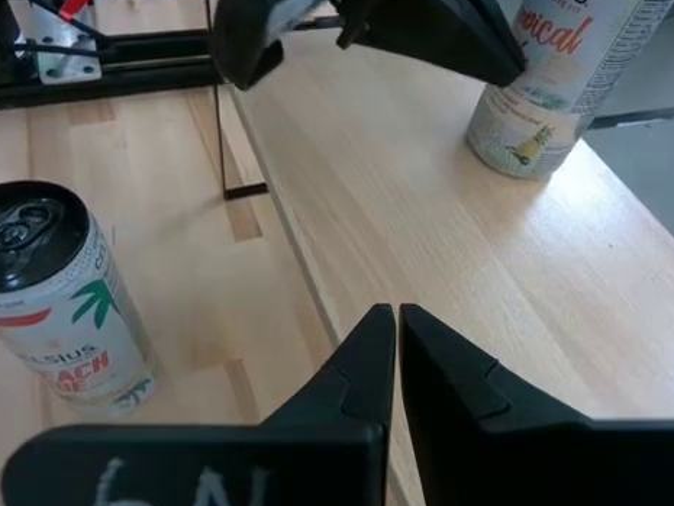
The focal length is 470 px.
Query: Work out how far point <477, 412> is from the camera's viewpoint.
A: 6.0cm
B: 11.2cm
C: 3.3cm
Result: A: 6.0cm
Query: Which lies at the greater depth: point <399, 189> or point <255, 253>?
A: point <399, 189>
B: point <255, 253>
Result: B: point <255, 253>
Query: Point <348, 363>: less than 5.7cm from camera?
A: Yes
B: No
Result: B: No
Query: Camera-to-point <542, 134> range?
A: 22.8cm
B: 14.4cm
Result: A: 22.8cm
